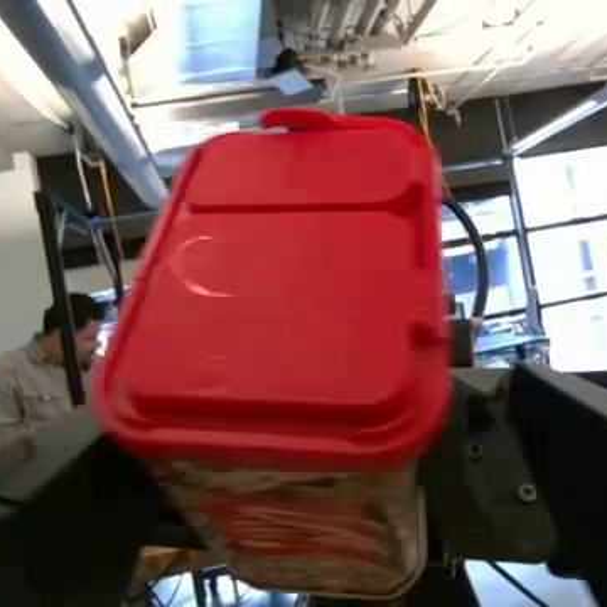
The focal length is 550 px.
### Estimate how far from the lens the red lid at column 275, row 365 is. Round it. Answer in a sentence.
Looking through the camera, the red lid is about 7 cm away.

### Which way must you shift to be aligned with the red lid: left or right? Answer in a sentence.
The side of the gripper that the red lid is on is the left.

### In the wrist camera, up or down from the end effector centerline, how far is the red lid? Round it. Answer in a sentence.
The vertical component of the red lid's offset from the gripper axis, in the wrist image, is 2 cm up.

